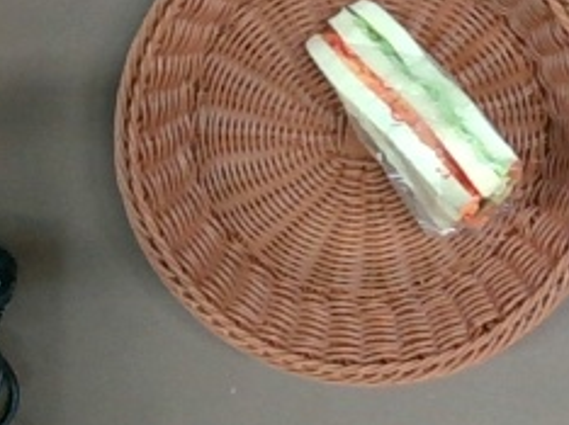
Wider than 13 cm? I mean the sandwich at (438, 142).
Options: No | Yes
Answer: No
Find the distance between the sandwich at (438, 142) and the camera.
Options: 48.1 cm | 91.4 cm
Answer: 48.1 cm
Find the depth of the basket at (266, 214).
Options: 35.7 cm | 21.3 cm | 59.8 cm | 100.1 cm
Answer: 59.8 cm
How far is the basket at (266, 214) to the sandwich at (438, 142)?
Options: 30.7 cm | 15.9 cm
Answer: 15.9 cm
